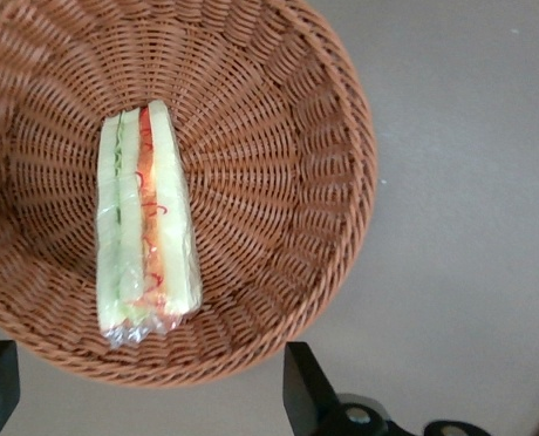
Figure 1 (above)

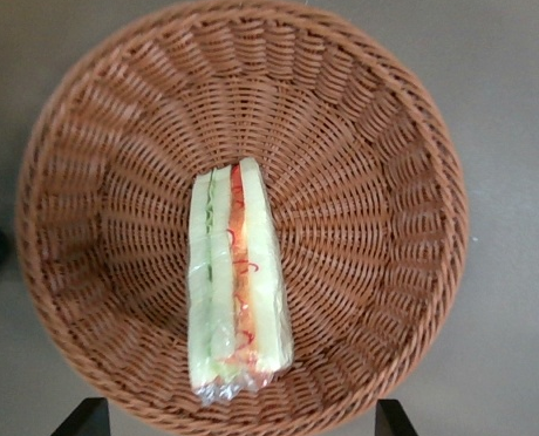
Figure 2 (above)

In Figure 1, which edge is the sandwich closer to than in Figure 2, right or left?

left

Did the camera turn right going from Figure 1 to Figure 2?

no

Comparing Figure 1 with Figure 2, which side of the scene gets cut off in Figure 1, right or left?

left

